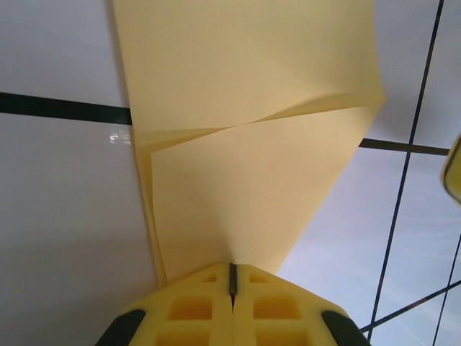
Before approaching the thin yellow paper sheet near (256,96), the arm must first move 0.7 cm right and 5.5 cm up.
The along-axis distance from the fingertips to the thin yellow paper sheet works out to 2.0 cm.
